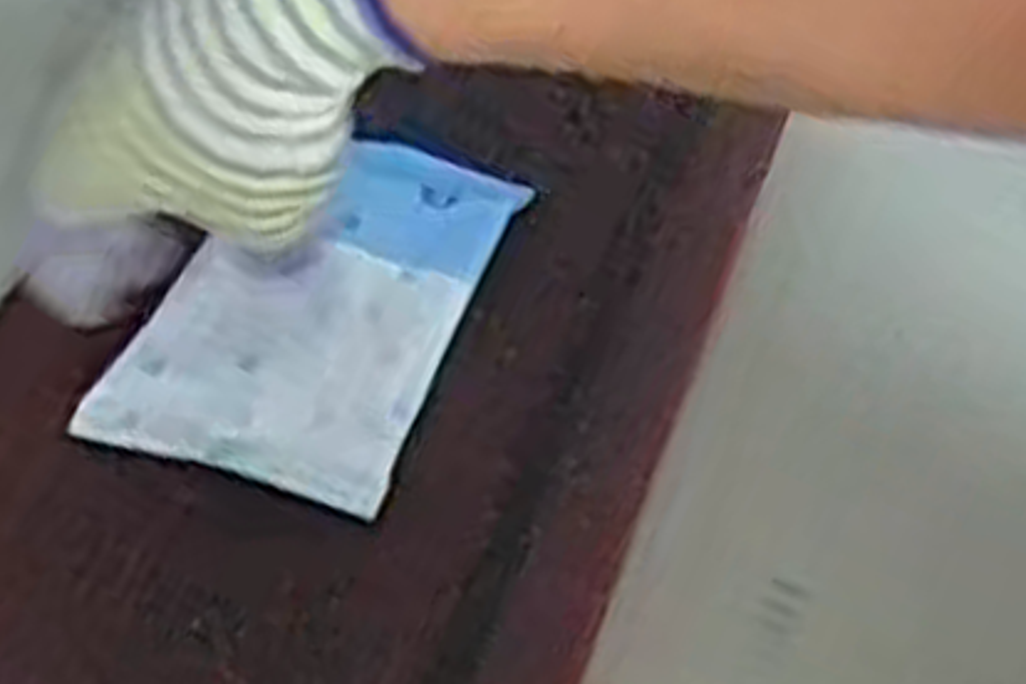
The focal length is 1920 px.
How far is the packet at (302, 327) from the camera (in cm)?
54.7
